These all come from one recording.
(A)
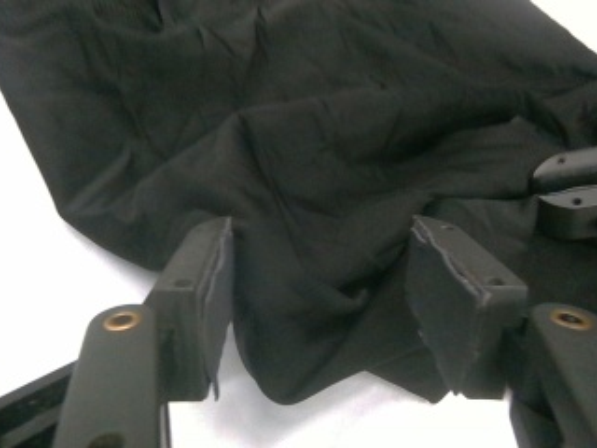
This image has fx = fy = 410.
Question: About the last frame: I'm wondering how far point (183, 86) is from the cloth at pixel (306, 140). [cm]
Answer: 6.0cm.

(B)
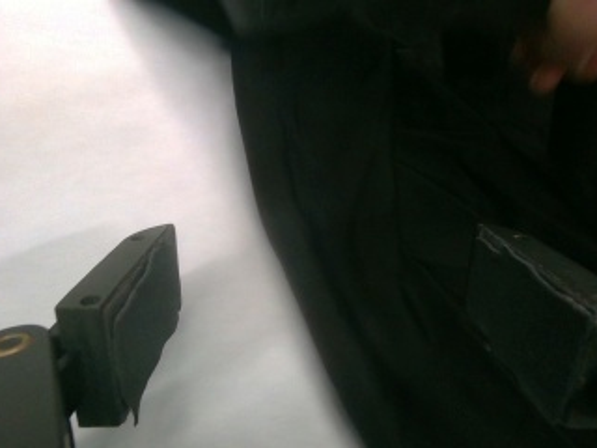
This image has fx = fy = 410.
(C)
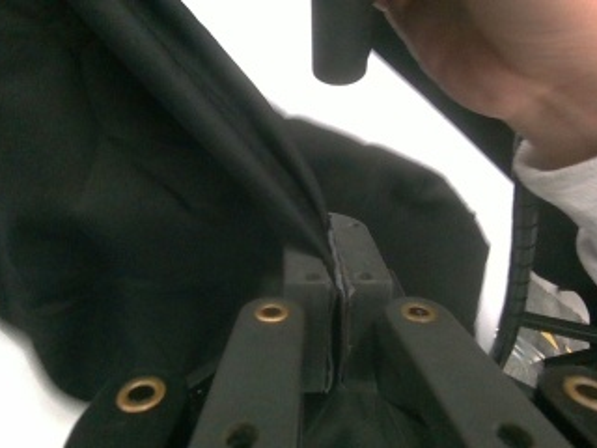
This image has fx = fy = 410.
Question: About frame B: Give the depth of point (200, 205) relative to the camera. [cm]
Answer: 13.0cm.

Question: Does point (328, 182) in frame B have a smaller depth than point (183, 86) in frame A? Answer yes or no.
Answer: Yes.

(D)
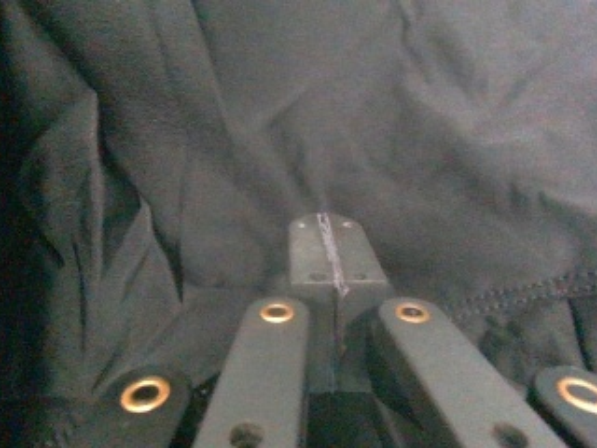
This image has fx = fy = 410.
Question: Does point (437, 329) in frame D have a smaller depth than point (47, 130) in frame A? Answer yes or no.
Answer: Yes.

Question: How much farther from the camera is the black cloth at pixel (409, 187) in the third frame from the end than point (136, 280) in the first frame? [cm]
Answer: 2.4cm.

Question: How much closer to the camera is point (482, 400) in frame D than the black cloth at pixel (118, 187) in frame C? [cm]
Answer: 12.5cm.

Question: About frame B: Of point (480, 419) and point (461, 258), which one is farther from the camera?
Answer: Point (461, 258).

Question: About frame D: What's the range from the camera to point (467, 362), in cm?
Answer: 6.2cm.

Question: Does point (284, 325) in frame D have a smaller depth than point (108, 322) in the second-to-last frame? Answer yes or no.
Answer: Yes.

